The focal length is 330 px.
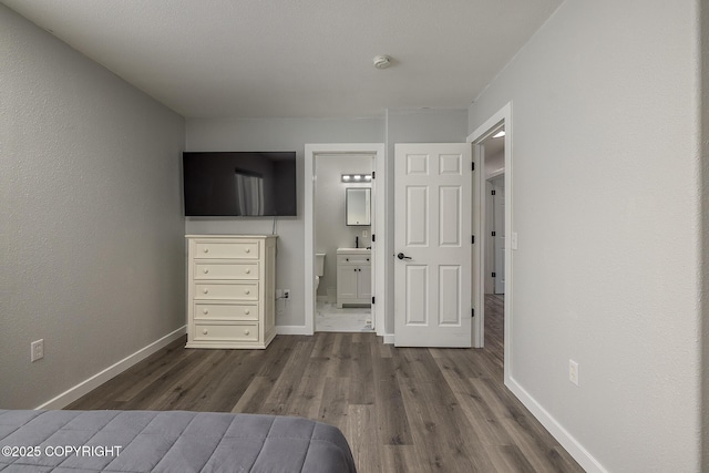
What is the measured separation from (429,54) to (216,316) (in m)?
2.92

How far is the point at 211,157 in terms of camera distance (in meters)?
3.54

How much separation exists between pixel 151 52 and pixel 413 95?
6.82ft

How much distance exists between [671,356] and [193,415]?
1600 mm

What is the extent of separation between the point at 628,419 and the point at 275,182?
3.24 meters

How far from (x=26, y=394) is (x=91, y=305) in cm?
62

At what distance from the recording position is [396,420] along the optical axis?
1991 mm

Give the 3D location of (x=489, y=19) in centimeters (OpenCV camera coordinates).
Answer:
(78, -126, 191)

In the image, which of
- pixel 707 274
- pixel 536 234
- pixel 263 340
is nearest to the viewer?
pixel 707 274

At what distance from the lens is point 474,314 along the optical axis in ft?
10.7

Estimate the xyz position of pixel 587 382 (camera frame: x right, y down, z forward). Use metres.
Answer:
(1.12, 0.70, 1.58)

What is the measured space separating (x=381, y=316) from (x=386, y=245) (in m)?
0.81

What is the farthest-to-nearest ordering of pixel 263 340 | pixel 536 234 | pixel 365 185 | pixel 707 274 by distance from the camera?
pixel 365 185 → pixel 263 340 → pixel 536 234 → pixel 707 274

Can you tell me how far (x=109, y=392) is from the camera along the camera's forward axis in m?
2.33

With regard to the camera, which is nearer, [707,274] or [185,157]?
[707,274]

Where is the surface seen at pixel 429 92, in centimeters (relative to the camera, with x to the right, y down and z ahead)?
(67, -128, 295)

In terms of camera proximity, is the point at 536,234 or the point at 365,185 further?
the point at 365,185

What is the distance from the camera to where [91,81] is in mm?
2391

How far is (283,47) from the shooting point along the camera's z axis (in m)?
2.21

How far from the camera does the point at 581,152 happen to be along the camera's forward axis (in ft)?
5.35

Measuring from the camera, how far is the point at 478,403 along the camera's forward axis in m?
2.20

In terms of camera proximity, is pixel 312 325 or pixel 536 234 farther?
pixel 312 325

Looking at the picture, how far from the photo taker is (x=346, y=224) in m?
5.39
